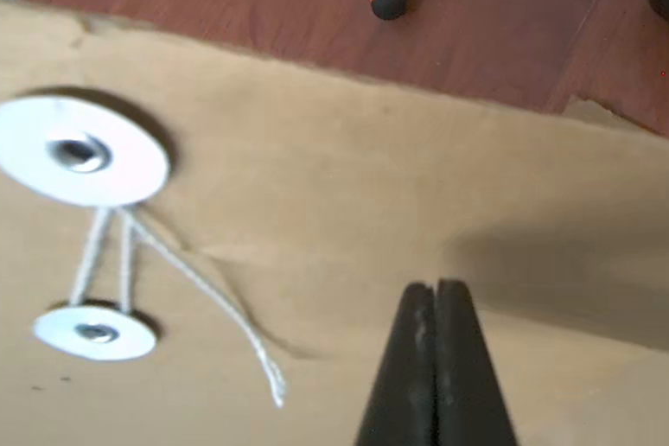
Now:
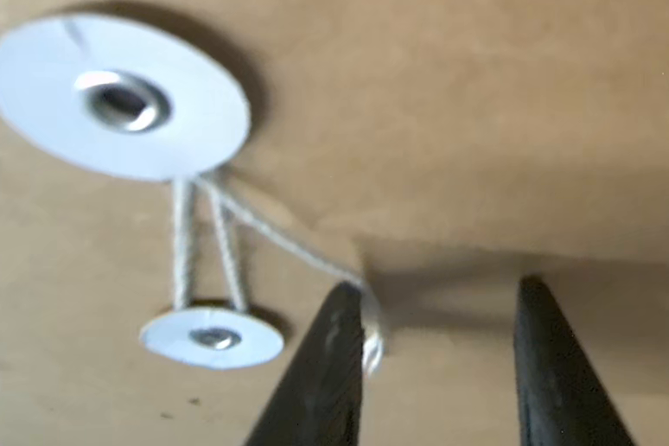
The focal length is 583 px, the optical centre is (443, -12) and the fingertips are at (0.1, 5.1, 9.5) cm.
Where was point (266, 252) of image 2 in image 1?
[156, 268]
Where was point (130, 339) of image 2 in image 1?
[21, 326]
